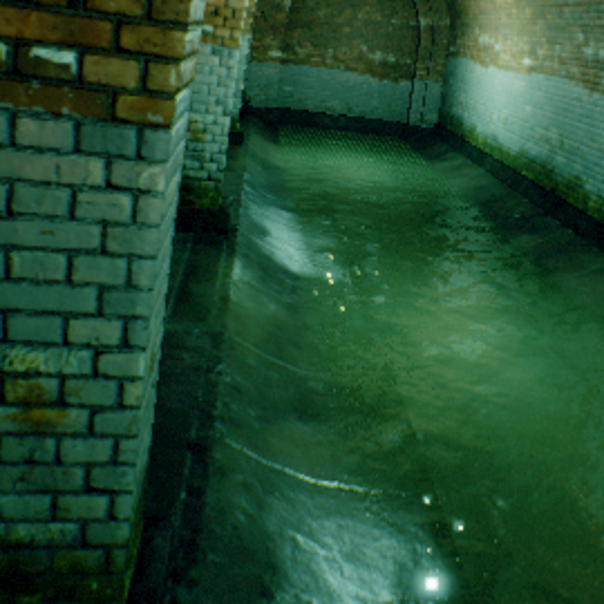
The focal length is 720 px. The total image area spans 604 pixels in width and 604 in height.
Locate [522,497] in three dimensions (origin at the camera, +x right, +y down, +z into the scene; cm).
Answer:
(136, 115, 449)

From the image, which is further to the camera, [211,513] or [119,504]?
[211,513]

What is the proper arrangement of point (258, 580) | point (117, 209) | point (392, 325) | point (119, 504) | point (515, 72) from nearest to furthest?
point (117, 209) < point (119, 504) < point (258, 580) < point (392, 325) < point (515, 72)

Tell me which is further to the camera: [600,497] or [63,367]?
[600,497]

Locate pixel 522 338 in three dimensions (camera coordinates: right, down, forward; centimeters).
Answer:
(209, 33, 672)

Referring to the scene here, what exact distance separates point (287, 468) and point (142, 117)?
262 cm

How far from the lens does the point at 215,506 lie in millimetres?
3525

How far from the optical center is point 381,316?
6915 millimetres

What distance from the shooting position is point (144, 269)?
2.11 m

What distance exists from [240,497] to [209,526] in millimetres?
336

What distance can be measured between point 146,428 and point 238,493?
4.23 feet

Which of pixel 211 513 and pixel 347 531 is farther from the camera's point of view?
pixel 347 531

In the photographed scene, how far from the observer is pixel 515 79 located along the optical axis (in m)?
11.5

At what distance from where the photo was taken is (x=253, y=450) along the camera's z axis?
4.12 metres

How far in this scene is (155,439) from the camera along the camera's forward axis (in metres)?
3.92

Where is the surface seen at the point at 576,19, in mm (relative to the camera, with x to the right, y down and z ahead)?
(3770, -3881, 8946)

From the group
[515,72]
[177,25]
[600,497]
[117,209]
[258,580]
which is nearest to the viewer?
[177,25]

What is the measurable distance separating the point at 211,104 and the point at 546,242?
4663 mm

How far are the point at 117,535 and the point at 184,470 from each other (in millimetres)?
1262

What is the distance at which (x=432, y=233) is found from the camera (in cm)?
984

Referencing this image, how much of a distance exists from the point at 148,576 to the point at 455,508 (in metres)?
2.15

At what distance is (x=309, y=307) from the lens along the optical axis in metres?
6.48

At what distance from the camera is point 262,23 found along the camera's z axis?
50.8 ft
